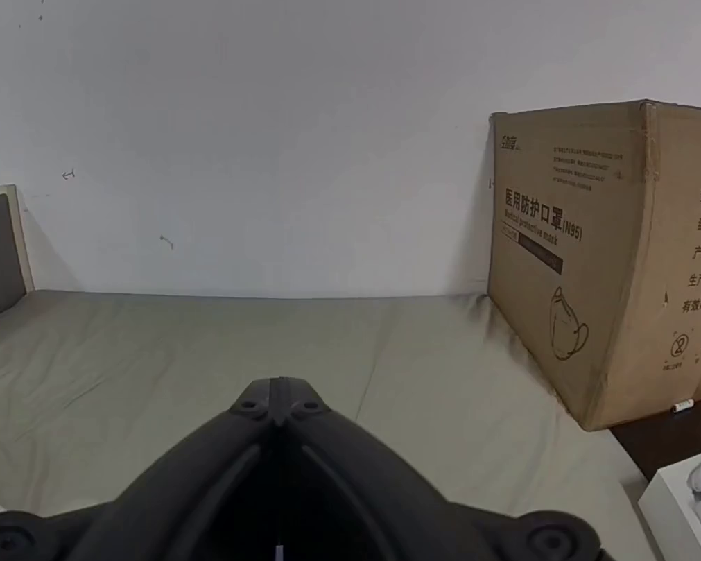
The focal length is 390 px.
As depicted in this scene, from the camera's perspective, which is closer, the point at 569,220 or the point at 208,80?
the point at 569,220

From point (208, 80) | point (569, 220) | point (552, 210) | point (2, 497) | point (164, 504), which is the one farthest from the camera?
point (208, 80)

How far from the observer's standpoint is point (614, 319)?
1.685 feet

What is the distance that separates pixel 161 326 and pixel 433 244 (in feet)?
2.46

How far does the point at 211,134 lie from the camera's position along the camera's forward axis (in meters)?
0.95

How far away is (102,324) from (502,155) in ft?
3.68

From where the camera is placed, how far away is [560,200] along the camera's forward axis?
2.186 ft

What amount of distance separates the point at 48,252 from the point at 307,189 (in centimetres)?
91.2

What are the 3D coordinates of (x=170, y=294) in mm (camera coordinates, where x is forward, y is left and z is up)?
(1113, 542, -53)

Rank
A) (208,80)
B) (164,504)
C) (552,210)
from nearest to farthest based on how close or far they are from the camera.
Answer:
(164,504) → (552,210) → (208,80)

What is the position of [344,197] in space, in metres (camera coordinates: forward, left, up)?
(1.025, 0.012, 0.217)

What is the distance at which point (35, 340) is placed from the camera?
76.3cm

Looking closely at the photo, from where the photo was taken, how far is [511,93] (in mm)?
933

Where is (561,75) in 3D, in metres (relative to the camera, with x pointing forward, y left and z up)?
(0.906, -0.616, 0.532)

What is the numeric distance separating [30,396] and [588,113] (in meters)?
1.11

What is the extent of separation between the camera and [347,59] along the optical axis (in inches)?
35.39

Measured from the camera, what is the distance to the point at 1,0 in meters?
0.72

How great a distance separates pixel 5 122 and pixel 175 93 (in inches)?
26.66

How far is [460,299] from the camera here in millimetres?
1070

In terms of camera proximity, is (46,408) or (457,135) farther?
(457,135)

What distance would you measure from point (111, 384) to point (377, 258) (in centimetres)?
73.2

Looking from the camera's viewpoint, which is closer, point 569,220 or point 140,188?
point 569,220

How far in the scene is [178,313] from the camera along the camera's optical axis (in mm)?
974
